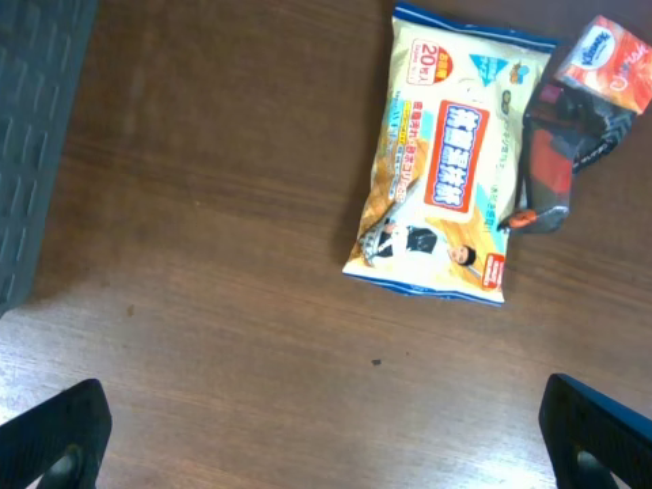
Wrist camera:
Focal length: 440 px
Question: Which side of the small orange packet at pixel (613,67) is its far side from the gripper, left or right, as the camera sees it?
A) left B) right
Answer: B) right

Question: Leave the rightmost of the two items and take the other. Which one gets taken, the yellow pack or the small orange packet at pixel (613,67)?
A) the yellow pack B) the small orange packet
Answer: A) the yellow pack

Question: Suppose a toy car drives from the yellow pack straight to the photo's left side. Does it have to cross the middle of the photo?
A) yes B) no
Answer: A) yes

